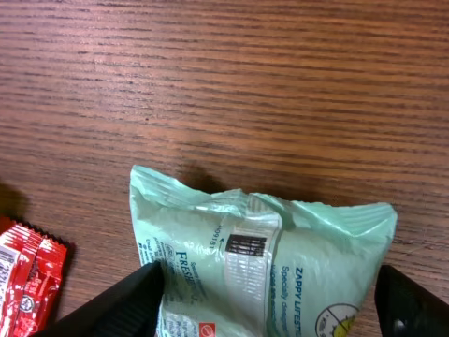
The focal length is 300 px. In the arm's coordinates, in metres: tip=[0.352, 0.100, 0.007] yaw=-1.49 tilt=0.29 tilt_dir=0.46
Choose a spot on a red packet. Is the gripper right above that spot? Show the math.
Red packet: pixel (11, 251)
Spot straight below the gripper: (268, 279)
Offset right in the image ≈ -0.109 m
Offset up in the image ≈ -0.004 m
Image right, in the arm's axes = (cos(yaw), sin(yaw)) = (cos(-1.49), sin(-1.49)) = (0.081, -0.997)
Image up, in the arm's axes = (-sin(yaw), cos(yaw)) = (0.997, 0.081)
Move = offset right × image right + offset up × image up = -0.109 × (0.081, -0.997) + (-0.004) × (0.997, 0.081) = (-0.013, 0.108) m
New position = tip + move = (0.352, 0.100) + (-0.013, 0.108) = (0.339, 0.208) m
Length of the move = √((-0.013)² + 0.108²) = 0.109 m
Lined up (within 0.02 m)? 0.109 ≥ 0.02, so no
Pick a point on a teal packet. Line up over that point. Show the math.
Teal packet: pixel (270, 258)
Spot straight below the gripper: (268, 279)
Offset right in the image ≈ 0.003 m
Offset up in the image ≈ 0.014 m
Image right, in the arm's axes = (cos(yaw), sin(yaw)) = (cos(-1.49), sin(-1.49)) = (0.081, -0.997)
Image up, in the arm's axes = (-sin(yaw), cos(yaw)) = (0.997, 0.081)
Move = offset right × image right + offset up × image up = 0.003 × (0.081, -0.997) + 0.014 × (0.997, 0.081) = (0.014, -0.002) m
New position = tip + move = (0.352, 0.100) + (0.014, -0.002) = (0.366, 0.098) m
Length of the move = √(0.014² + (-0.002)²) = 0.014 m
Lined up to begin with (within 0.02 m)? 0.014 < 0.02, so yes
